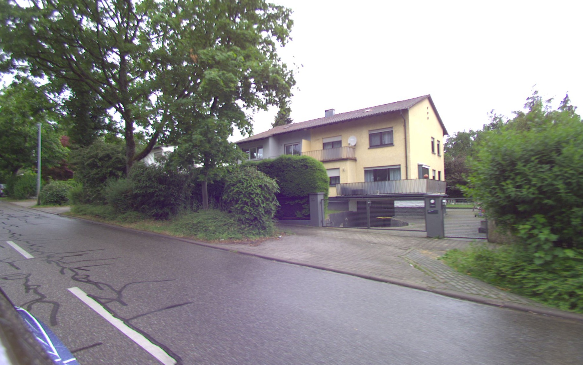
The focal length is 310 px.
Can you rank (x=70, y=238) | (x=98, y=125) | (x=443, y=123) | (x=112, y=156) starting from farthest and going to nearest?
(x=443, y=123)
(x=98, y=125)
(x=112, y=156)
(x=70, y=238)

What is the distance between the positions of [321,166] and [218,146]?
448cm

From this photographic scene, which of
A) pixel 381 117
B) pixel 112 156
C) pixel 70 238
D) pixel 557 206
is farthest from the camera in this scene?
pixel 381 117

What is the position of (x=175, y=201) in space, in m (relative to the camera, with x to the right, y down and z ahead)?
(-5.28, 0.86, 13.98)

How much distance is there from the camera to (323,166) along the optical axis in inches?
498

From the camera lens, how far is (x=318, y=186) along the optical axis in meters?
12.0

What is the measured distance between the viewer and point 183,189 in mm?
14074

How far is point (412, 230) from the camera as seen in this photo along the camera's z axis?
11487 mm

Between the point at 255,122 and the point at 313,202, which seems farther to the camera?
the point at 255,122

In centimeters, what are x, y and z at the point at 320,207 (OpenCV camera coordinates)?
(113, 97, 1200)

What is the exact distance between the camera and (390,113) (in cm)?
2331

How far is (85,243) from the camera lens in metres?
8.55

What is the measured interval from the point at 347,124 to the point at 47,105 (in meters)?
21.7

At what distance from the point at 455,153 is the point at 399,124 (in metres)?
38.9

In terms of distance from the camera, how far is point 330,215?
1173 cm

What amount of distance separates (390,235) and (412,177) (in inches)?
531

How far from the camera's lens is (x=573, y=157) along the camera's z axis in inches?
185

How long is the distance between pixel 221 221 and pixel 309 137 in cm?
1909

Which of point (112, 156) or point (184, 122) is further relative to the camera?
point (112, 156)

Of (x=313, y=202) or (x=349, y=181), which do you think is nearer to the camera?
(x=313, y=202)

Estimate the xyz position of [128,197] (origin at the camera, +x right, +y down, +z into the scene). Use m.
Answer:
(-7.64, 0.69, 14.37)

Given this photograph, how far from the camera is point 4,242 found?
826 cm

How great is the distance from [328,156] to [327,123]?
2.78 metres
